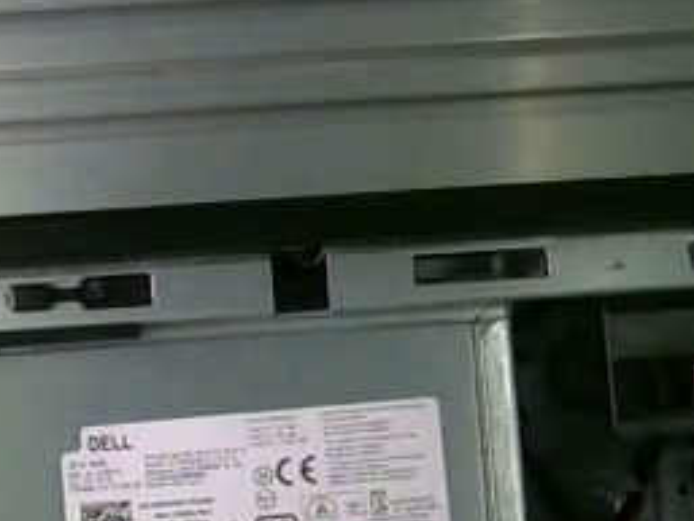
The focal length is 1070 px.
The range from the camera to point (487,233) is 219 mm.
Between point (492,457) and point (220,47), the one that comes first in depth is point (492,457).
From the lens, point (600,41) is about 421 mm away.
